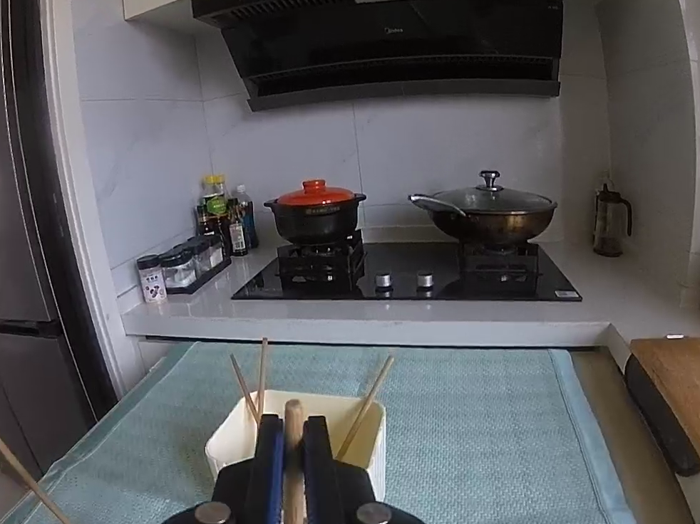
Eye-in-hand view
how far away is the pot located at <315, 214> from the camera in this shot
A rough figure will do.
99 cm

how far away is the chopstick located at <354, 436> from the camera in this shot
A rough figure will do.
45 cm

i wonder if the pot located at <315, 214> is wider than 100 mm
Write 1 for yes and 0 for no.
1

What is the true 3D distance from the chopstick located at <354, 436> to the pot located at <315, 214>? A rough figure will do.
65 cm

